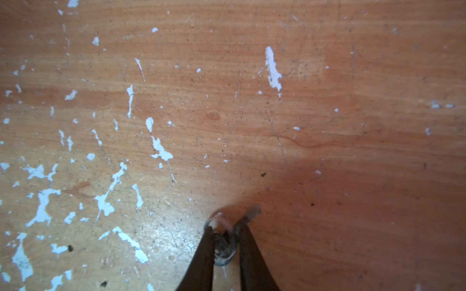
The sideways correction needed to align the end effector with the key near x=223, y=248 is 0.001 m to the left.
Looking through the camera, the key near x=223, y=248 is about 0.099 m away.
